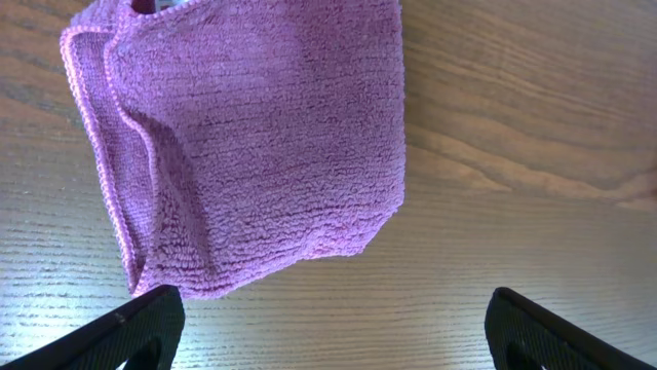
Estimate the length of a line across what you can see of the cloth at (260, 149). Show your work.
Physical span: about 14.8 cm
Opposite edges: (93, 149), (404, 149)
Span in pixels = 404 - 93 = 311 px
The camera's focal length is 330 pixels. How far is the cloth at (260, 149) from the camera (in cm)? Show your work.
Depth = focal length * physical span / span in pixels = 330 * 14.8 / 311 = 15.7 cm
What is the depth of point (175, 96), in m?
0.149
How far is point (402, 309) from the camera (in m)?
0.229
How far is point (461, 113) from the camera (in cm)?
23.8
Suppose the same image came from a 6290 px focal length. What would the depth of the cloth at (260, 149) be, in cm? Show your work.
Depth = focal length * physical span / span in pixels = 6290 * 14.8 / 311 = 299.3 cm
